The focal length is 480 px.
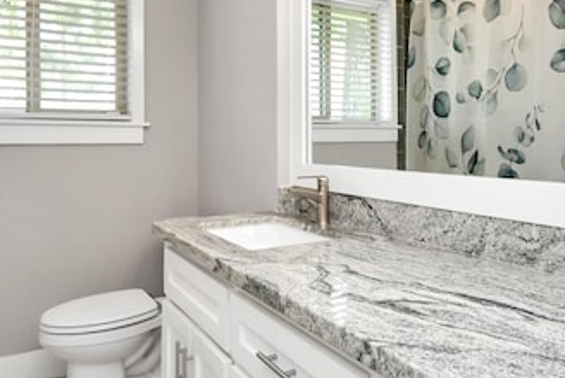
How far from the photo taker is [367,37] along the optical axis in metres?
1.59

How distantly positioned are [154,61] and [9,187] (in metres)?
0.91

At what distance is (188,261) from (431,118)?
2.74 ft

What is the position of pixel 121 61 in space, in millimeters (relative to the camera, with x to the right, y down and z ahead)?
(-834, -672, 2469)

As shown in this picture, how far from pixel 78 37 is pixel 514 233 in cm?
217

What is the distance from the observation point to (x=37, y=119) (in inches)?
90.1

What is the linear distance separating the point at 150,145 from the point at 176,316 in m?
1.22

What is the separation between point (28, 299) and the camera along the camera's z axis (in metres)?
2.36

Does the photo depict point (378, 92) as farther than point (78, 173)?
No

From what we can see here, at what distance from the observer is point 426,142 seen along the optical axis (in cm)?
138

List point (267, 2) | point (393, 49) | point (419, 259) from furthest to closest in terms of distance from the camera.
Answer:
point (267, 2), point (393, 49), point (419, 259)

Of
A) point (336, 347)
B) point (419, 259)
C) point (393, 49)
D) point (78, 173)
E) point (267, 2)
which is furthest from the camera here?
point (78, 173)

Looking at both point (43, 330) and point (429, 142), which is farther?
point (43, 330)

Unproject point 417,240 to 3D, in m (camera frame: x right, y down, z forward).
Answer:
(0.39, 0.14, 1.36)

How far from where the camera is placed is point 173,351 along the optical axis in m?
1.64

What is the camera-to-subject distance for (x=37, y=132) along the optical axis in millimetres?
2285

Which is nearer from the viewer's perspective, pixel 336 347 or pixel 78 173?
pixel 336 347

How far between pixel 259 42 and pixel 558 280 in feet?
4.80

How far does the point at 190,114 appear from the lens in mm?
2637

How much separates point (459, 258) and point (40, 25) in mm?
2147

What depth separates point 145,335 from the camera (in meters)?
2.22

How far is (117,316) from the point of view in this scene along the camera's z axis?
203cm

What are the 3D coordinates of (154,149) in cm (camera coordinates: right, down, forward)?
(-68, -22, 257)
